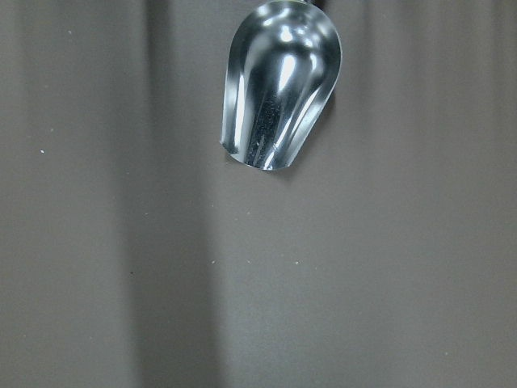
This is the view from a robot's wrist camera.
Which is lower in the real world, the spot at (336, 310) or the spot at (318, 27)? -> spot at (336, 310)
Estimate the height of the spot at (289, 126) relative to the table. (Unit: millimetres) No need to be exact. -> 18
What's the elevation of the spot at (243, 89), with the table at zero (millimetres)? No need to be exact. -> 21
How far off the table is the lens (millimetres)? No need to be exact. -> 364
